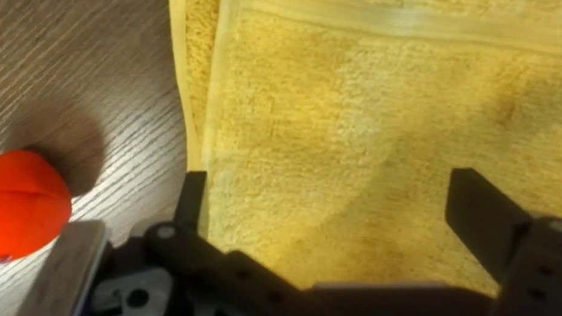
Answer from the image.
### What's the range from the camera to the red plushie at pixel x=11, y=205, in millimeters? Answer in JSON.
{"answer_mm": 203}

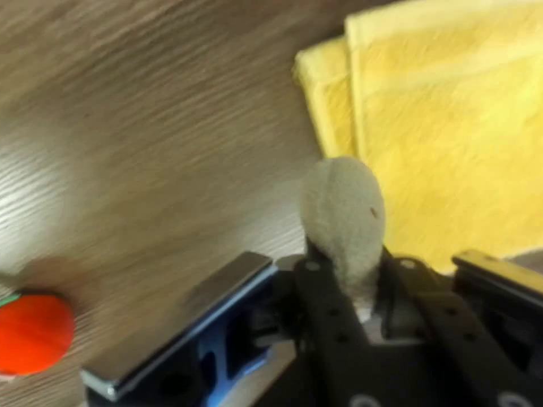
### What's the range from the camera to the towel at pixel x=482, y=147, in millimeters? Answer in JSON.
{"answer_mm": 249}

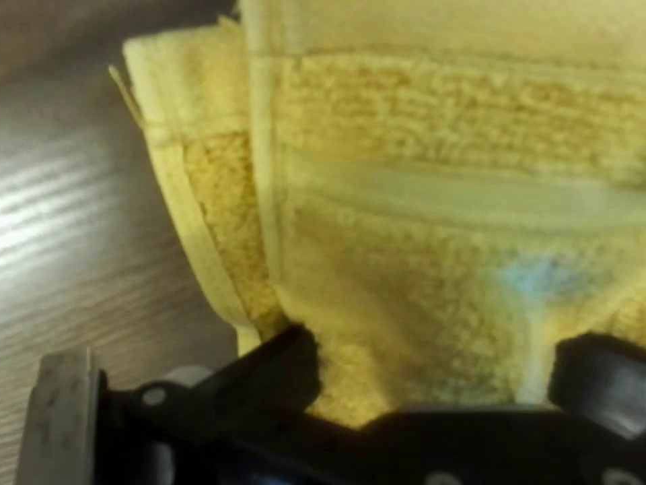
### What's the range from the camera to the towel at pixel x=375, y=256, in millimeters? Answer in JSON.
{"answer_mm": 116}

